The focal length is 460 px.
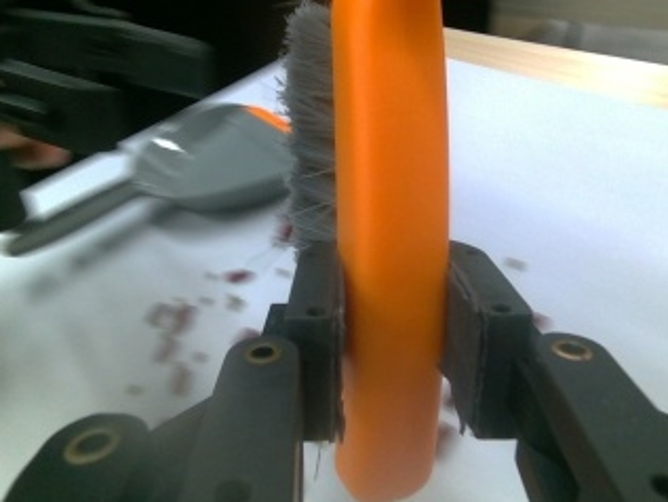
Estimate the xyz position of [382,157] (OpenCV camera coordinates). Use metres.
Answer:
(0.009, -0.017, 0.081)

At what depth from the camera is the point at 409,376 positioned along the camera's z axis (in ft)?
0.295

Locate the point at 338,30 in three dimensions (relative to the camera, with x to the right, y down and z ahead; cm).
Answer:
(0.1, -4.0, 8.3)

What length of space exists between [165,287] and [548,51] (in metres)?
0.435

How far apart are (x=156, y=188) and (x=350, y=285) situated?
1.087ft

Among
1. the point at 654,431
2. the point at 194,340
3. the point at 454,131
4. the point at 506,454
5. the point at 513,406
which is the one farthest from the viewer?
the point at 454,131

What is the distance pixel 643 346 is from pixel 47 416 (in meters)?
0.316

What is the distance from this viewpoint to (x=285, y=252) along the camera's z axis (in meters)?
0.314

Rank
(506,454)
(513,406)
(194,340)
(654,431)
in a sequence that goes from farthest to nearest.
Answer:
1. (194,340)
2. (506,454)
3. (513,406)
4. (654,431)

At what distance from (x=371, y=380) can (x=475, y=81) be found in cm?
39.3

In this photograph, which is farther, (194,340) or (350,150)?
(194,340)

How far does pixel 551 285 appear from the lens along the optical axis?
240mm

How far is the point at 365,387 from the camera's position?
0.091 metres

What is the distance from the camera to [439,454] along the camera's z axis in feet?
0.636

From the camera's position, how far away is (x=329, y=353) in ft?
0.245

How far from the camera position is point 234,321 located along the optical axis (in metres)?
0.280

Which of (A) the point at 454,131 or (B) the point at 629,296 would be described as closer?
(B) the point at 629,296

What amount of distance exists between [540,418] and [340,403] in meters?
0.033

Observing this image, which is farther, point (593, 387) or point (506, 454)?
point (506, 454)

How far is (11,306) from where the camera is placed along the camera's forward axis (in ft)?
1.150

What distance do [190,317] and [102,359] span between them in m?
0.059

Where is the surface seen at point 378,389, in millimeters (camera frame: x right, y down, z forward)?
(9, 27, 90)

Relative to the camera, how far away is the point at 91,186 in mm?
463
